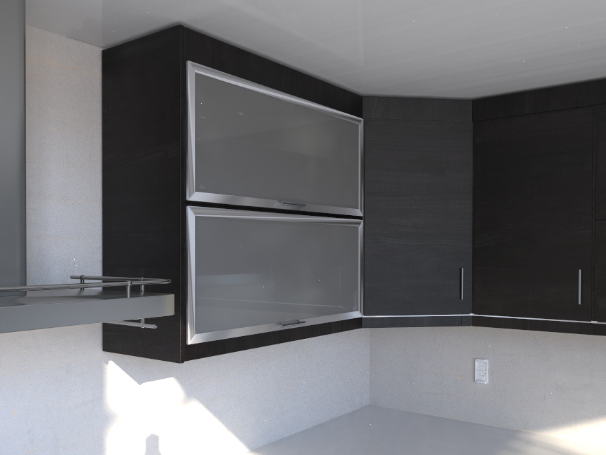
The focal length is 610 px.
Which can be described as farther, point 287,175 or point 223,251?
point 287,175

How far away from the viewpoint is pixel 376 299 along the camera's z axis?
2372 mm

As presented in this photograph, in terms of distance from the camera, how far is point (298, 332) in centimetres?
204

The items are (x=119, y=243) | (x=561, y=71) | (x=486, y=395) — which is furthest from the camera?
(x=486, y=395)

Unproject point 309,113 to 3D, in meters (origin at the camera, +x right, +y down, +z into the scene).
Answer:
(0.02, -0.39, 2.11)

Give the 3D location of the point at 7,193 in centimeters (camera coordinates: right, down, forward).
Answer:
(-64, -7, 132)

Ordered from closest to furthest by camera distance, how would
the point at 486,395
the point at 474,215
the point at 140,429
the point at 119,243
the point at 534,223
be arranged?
1. the point at 119,243
2. the point at 140,429
3. the point at 534,223
4. the point at 474,215
5. the point at 486,395

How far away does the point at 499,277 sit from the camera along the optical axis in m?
2.36

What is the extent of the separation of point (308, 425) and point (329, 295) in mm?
789

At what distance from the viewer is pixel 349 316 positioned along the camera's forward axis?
2278 millimetres

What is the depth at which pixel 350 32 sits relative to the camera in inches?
68.7

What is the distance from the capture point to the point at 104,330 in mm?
1827

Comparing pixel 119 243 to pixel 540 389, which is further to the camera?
pixel 540 389

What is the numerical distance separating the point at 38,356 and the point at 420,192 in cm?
149

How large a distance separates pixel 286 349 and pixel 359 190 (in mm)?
743

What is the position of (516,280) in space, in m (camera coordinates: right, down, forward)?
(0.82, 0.20, 2.32)

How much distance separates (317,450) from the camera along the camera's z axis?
2.35m

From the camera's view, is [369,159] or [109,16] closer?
[109,16]

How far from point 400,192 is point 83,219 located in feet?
3.93

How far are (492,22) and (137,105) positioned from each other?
3.33 ft

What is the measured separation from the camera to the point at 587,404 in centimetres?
246

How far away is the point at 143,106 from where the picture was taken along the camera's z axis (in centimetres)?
174

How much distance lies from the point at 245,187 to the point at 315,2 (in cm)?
57
